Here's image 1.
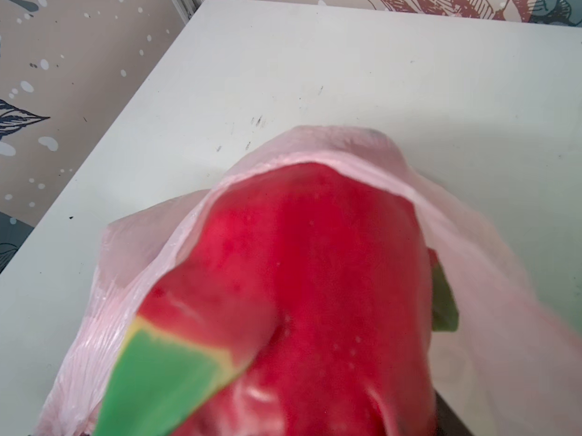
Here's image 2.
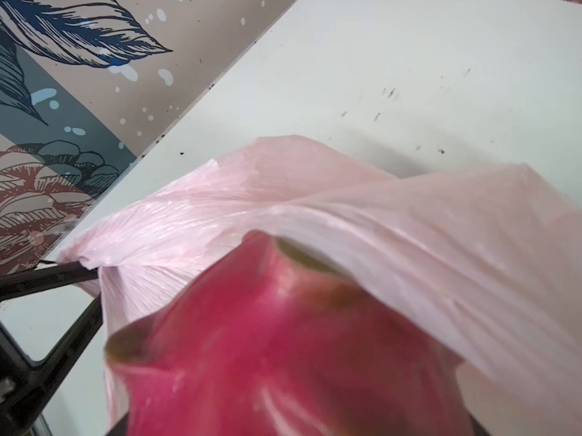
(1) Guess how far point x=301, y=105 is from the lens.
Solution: ~16.1 inches
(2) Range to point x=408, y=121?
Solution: ~14.1 inches
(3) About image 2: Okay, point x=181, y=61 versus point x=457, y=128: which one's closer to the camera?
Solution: point x=457, y=128
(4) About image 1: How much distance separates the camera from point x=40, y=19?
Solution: ~17.1 inches
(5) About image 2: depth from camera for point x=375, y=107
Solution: ~14.9 inches
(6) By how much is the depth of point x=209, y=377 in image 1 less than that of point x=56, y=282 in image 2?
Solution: 3.5 inches
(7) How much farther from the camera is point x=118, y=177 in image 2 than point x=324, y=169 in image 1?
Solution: 16.5 inches
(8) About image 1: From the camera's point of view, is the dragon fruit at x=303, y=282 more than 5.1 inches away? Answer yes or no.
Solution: no
